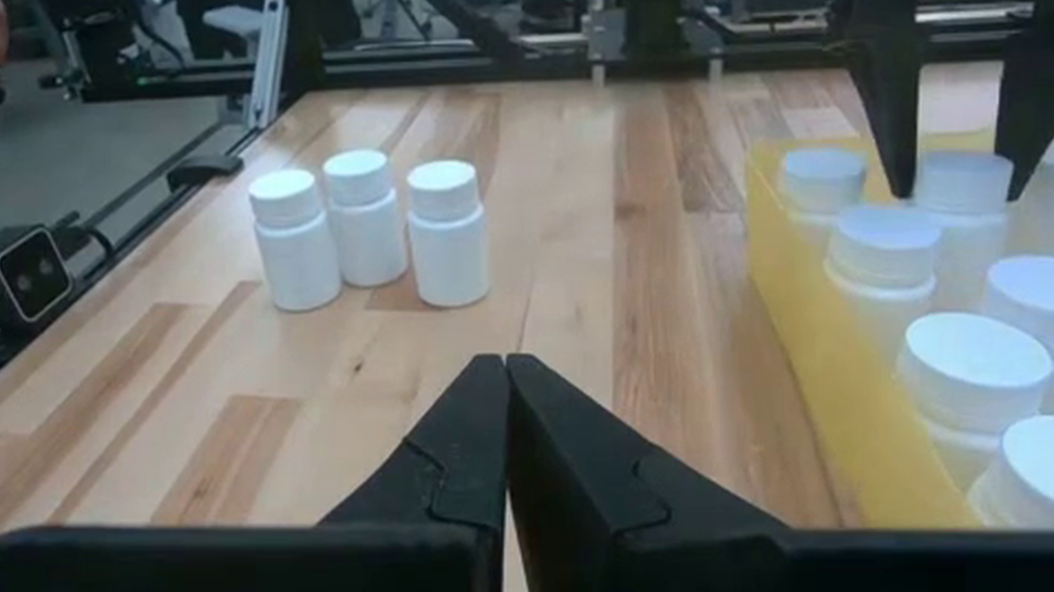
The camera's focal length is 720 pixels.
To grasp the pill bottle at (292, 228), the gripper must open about 1.5 inches.
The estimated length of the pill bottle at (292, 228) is 3.0 inches.
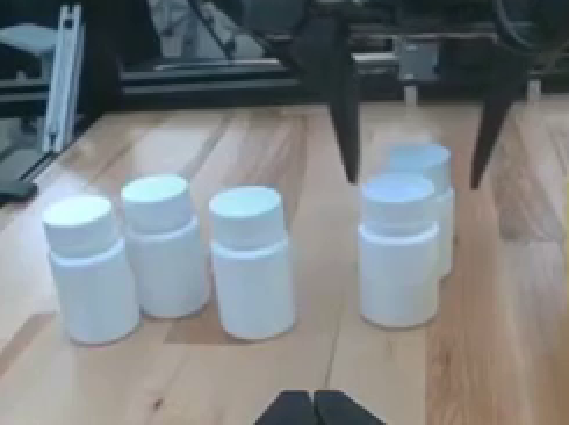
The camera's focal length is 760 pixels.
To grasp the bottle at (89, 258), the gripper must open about 1.5 inches.
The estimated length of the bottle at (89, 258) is 3.0 inches.
